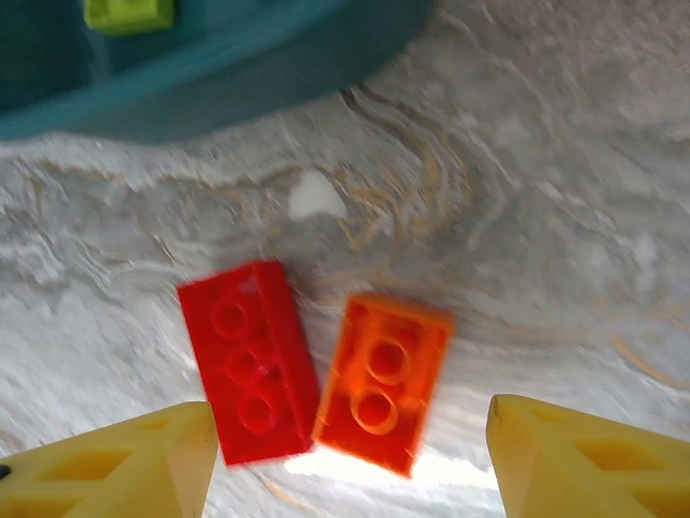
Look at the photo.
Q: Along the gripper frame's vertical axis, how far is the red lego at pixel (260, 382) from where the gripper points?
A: 0.023 metres down
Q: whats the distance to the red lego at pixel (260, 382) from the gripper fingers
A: 0.052 metres
